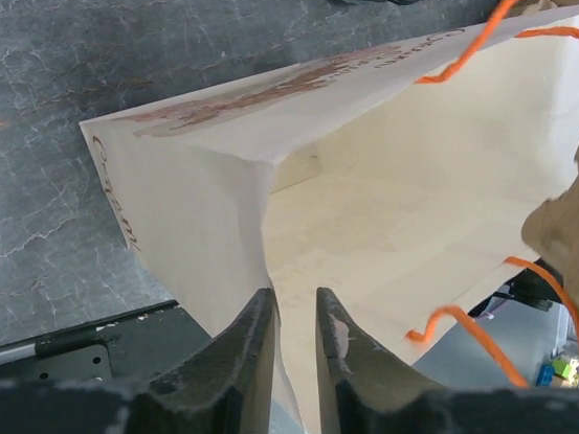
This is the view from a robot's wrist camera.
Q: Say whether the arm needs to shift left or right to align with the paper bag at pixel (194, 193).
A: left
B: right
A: A: left
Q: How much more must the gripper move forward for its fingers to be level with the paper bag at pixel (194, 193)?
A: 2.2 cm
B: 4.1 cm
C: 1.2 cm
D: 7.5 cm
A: B: 4.1 cm
